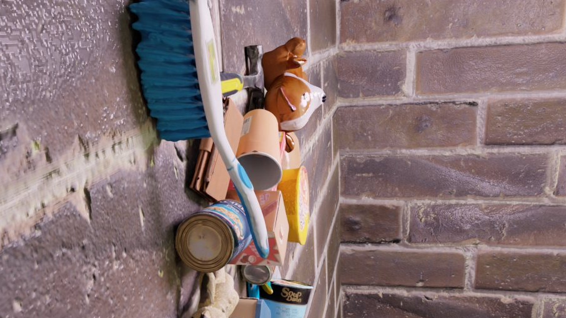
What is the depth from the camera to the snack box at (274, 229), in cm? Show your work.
Edge pixels: (258, 191), (258, 265)
True size parallel to the image plane ≈ 11.3 cm
Size in the image = 265 - 191 = 74 px
Focal length ≈ 570 px
Depth = focal length · true size / size in the image = 570 · 11.3 / 74 = 87.0 cm
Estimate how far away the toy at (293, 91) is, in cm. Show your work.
Edge pixels: (274, 49), (304, 127)
True size parallel to the image plane ≈ 15.6 cm
Size in the image = √((304 - 274)² + (127 - 49)²) = 84 px
Depth = focal length · true size / size in the image = 570 · 15.6 / 84 = 105.9 cm
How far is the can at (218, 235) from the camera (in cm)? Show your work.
Edge pixels: (178, 255), (248, 221)
True size parallel to the image plane ≈ 9.9 cm
Size in the image = √((248 - 178)² + (255 - 221)²) = 78 px
Depth = focal length · true size / size in the image = 570 · 9.9 / 78 = 72.3 cm
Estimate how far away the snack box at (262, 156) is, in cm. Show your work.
Edge pixels: (285, 133), (228, 197)
True size parallel to the image plane ≈ 14.1 cm
Size in the image = √((285 - 228)² + (197 - 133)²) = 86 px
Depth = focal length · true size / size in the image = 570 · 14.1 / 86 = 93.5 cm
